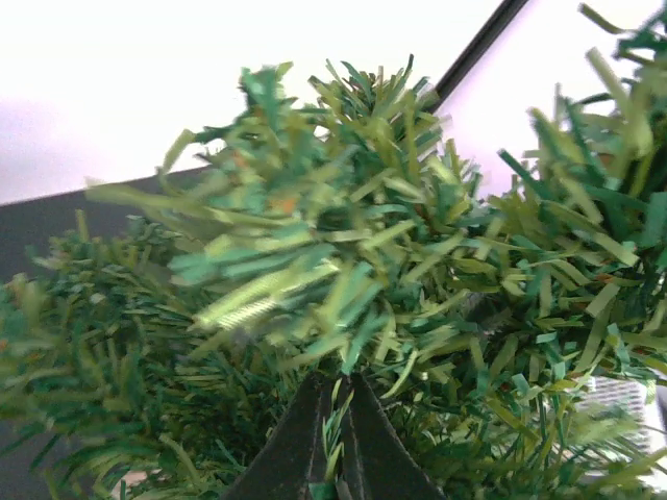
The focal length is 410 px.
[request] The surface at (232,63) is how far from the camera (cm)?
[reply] Estimated at 43 cm.
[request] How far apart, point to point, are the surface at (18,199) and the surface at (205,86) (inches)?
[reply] 8 in
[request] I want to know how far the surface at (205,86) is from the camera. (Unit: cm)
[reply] Depth: 43 cm.
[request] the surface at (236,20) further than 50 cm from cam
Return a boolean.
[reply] False
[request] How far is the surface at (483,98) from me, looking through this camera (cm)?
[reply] I'd estimate 83 cm.
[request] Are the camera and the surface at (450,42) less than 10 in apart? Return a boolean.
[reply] False
